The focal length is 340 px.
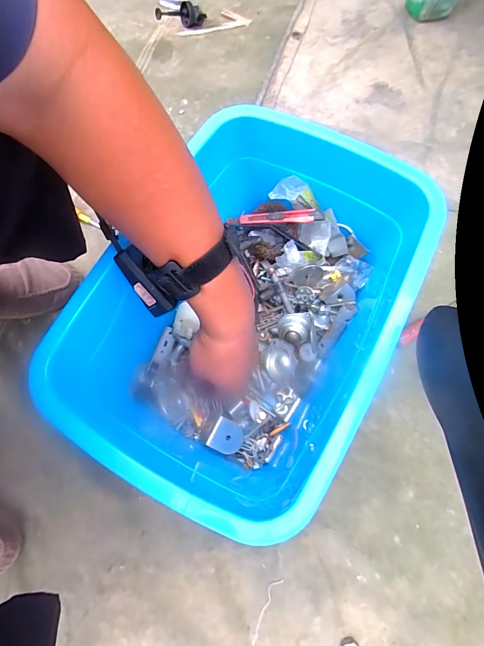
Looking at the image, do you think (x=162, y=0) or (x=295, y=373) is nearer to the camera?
(x=295, y=373)

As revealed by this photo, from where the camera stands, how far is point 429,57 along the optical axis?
2.205 feet

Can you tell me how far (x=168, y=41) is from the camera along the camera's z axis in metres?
0.71

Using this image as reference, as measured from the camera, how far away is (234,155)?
422 mm

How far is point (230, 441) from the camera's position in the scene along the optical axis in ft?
1.47

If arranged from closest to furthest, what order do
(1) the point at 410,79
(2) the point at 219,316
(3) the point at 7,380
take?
(2) the point at 219,316
(3) the point at 7,380
(1) the point at 410,79

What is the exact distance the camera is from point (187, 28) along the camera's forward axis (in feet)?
2.38

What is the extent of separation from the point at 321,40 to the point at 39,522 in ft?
3.28

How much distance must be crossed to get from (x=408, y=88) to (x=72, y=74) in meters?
0.71

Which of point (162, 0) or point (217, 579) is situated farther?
point (162, 0)

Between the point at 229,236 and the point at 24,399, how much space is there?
44.1cm

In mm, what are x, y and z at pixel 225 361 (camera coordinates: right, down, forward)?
(-16, 37, 327)

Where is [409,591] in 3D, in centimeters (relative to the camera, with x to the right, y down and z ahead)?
(20.6, 33.0, 41.4)

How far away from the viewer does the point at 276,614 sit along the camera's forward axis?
1.350 feet

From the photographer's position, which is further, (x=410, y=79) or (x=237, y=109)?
(x=410, y=79)

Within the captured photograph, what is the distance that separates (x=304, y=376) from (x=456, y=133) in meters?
0.55

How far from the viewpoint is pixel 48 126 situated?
19.3 centimetres

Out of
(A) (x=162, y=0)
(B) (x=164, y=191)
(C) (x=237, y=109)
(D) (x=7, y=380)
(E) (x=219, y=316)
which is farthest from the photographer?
(A) (x=162, y=0)

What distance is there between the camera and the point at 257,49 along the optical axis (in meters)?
0.70

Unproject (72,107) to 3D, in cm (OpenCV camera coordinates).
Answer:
(-9.3, -11.8, 18.4)

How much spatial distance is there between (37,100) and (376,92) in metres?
0.68

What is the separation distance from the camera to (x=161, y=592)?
0.42 metres

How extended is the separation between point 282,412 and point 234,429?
72 millimetres
